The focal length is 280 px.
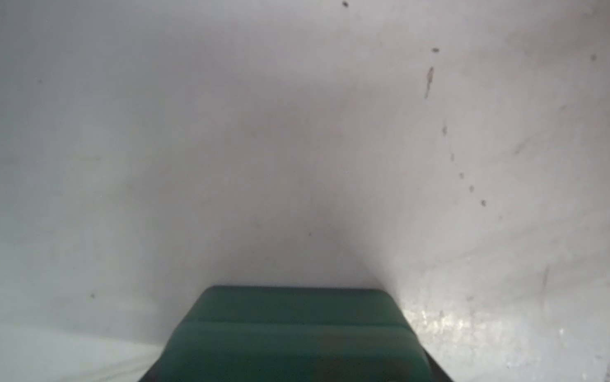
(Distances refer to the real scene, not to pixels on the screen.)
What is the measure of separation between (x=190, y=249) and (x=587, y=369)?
14.0cm

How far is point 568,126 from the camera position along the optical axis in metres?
0.080

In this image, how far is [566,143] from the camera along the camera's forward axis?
0.081 m

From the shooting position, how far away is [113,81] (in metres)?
0.079

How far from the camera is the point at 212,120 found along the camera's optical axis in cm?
8.1

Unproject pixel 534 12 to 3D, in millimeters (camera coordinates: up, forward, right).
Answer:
(43, 74, 59)

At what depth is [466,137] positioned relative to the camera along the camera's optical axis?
3.18 inches

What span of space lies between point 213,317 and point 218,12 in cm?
7.7

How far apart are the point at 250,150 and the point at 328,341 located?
0.053m

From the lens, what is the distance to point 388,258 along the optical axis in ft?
0.294

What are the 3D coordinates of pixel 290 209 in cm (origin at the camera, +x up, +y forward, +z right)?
(-0.5, 8.7, -0.5)

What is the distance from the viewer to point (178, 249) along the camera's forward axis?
90mm

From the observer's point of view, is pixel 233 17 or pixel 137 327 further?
pixel 137 327

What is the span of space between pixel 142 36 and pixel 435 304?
4.64 inches

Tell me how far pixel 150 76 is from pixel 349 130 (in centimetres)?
5.9

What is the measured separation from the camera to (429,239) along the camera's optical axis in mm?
88

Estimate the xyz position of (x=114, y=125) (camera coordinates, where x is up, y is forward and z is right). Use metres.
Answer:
(0.018, 0.082, -0.057)

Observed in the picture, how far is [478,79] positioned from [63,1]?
11.6 centimetres

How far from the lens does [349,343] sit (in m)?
0.066
